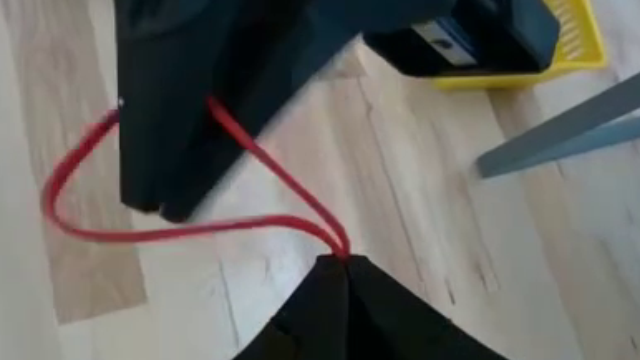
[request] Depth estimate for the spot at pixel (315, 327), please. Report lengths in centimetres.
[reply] Approximately 7.2 centimetres
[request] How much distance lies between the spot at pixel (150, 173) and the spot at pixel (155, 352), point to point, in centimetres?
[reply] Approximately 20.7 centimetres
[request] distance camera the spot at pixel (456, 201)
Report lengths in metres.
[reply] Approximately 0.367 metres
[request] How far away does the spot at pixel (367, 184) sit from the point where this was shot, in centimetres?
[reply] Approximately 34.9 centimetres
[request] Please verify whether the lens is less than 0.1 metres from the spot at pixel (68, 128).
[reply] No
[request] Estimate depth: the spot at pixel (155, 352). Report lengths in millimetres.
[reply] Approximately 281 millimetres
